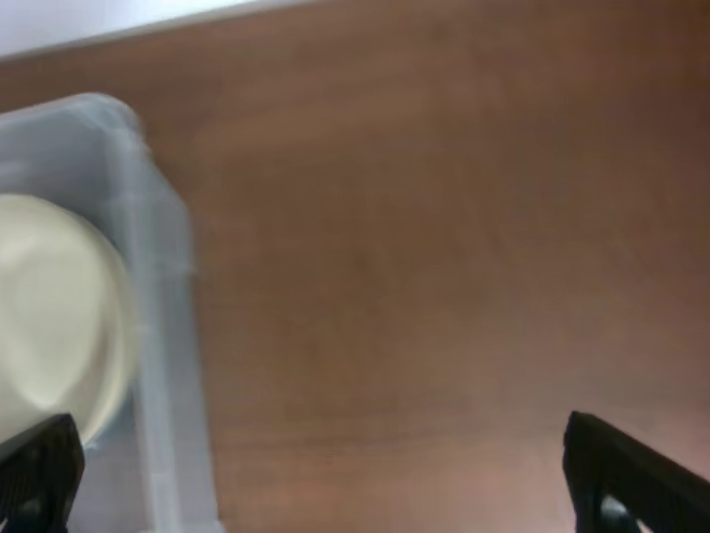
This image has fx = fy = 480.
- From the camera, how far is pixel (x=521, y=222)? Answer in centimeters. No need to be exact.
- 40 cm
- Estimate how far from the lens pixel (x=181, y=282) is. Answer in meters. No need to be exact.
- 0.38 m
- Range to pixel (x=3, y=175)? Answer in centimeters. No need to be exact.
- 33 cm
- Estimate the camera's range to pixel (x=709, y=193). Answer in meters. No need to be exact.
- 0.40 m
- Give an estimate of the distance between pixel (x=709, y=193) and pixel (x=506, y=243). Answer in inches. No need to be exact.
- 6 in
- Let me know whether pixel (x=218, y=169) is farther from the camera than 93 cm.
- no
